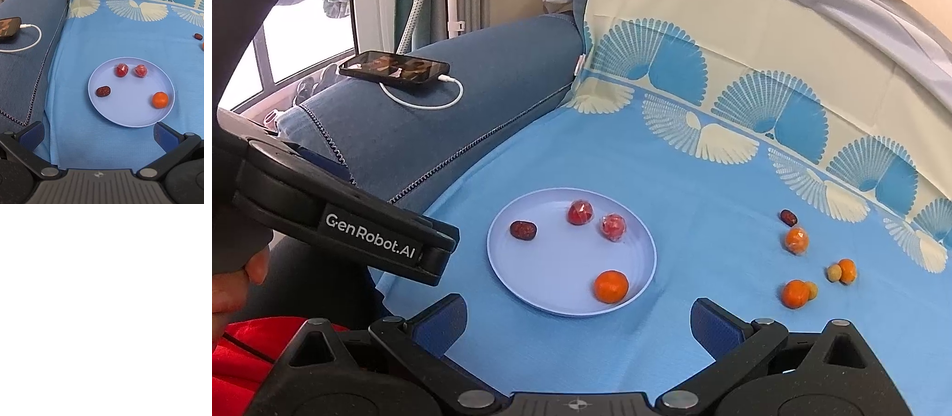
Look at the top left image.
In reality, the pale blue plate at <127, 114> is 202 mm wide.
